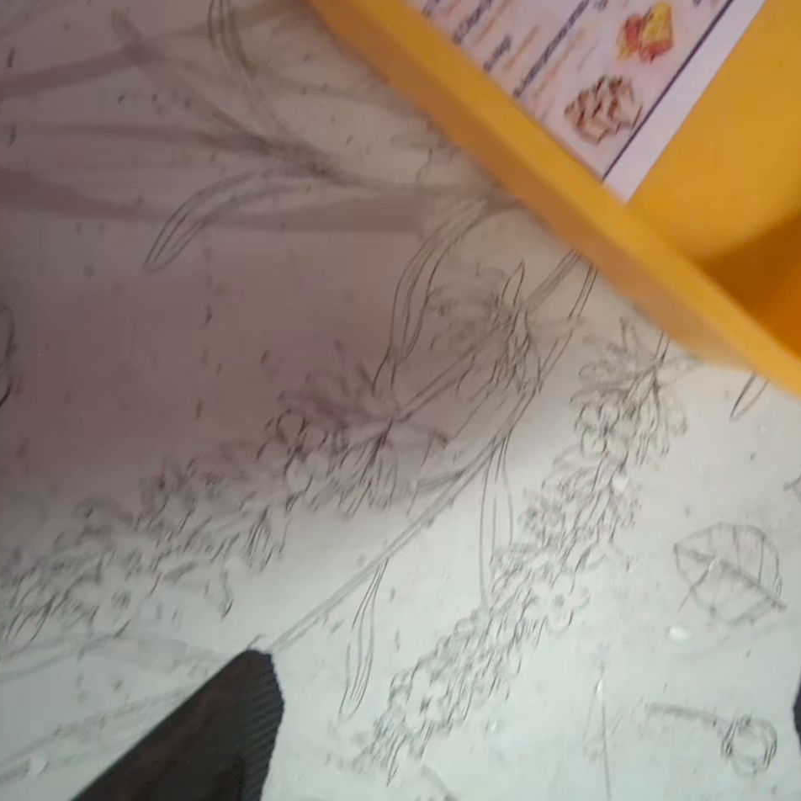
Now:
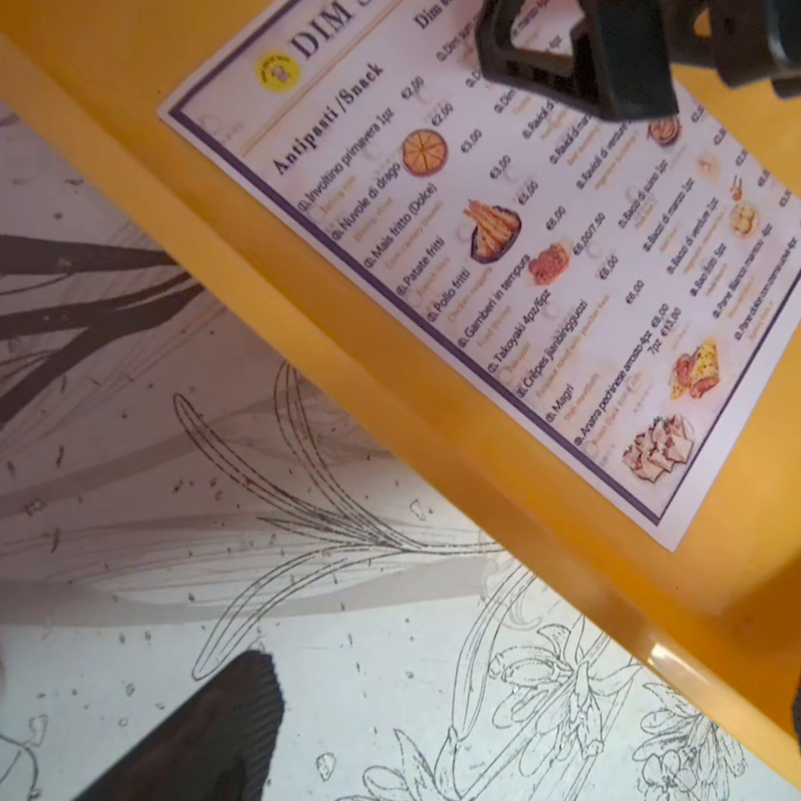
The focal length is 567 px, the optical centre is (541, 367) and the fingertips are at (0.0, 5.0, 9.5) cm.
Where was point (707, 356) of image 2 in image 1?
[660, 19]
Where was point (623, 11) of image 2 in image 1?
out of view
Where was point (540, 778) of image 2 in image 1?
[477, 405]
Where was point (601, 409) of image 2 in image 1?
[541, 62]
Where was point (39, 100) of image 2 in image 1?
out of view
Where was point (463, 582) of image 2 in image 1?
[401, 220]
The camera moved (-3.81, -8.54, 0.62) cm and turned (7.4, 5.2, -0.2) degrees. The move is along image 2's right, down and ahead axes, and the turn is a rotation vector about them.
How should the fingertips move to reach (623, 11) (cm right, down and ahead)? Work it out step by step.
In image 1: out of view, so can't triangulate
Depth ≈ 11.5 cm
Right of the camera ≈ 1.7 cm
Down from the camera ≈ -6.8 cm
Offset = (right, down, depth) - fingertips = (1.7, -6.8, 11.5) - (0.0, 5.0, 9.5) = (1.7, -11.8, 2.0) cm
Would the fingertips close on that exact spot? no
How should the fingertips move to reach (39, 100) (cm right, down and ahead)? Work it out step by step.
In image 1: out of view, so can't triangulate
Depth ≈ 9.8 cm
Right of the camera ≈ -8.7 cm
Down from the camera ≈ -4.3 cm
Offset = (right, down, depth) - fingertips = (-8.7, -4.3, 9.8) - (0.0, 5.0, 9.5) = (-8.7, -9.3, 0.3) cm
Would the fingertips close on that exact spot? no
